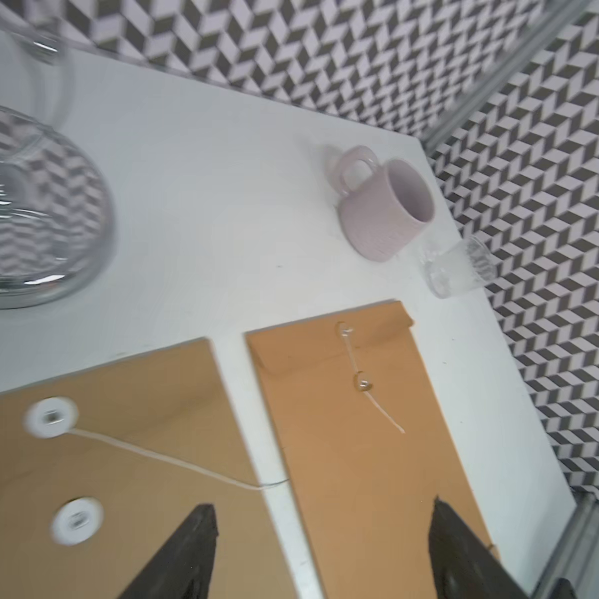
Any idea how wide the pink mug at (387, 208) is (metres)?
0.132 m
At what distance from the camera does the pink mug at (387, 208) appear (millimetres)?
396 mm
